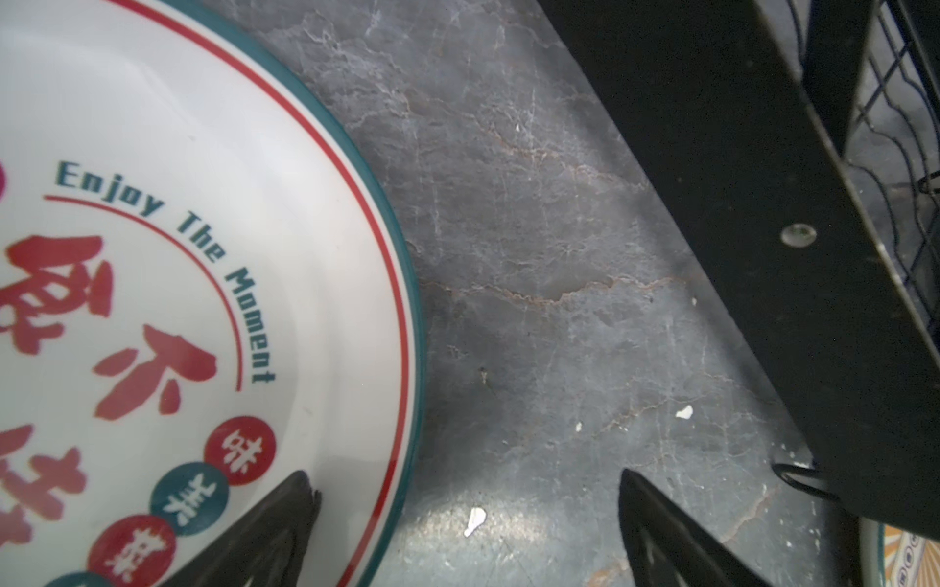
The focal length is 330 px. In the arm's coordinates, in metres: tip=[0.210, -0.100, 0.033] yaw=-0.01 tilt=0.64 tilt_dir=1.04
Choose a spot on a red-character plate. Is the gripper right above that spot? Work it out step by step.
Red-character plate: pixel (152, 255)
Going straight down, the gripper lands at: (435, 450)
Offset right in the picture: about -0.088 m
Offset up in the picture: about 0.063 m
Picture right, in the arm's axes = (cos(yaw), sin(yaw)) = (cos(-0.01), sin(-0.01)) = (1.000, -0.010)
Picture up, in the arm's axes = (-sin(yaw), cos(yaw)) = (0.010, 1.000)
Move = offset right * picture right + offset up * picture up = -0.088 * (1.000, -0.010) + 0.063 * (0.010, 1.000) = (-0.087, 0.064) m
Target = tip + move = (0.210, -0.100) + (-0.087, 0.064) = (0.123, -0.036) m
Distance to move = sqrt((-0.087)^2 + 0.064^2) = 0.108 m
Lined up (within 0.02 m)? 0.108 >= 0.02, so no
